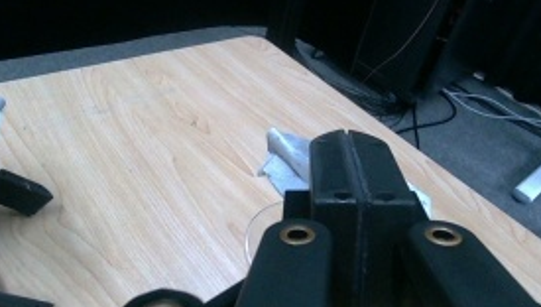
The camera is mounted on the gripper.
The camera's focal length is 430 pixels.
How far away from the viewer does the spot at (181, 14) sit? Answer: About 1.43 m.
The spot at (486, 44) and the spot at (435, 148): which is further from the camera? Answer: It would be the spot at (486, 44).
Along the optical axis, what's the offset from the spot at (357, 178) to the spot at (335, 50)? Answer: The spot at (335, 50) is 1.61 m farther back.
Distance of the spot at (459, 117) from the lens? Answer: It's 1.79 m away.
Report the depth value at the spot at (473, 42). Answer: I'd estimate 1.66 m.
Straight-line distance, the spot at (486, 44) to the spot at (459, 117)? Answer: Around 0.36 m.
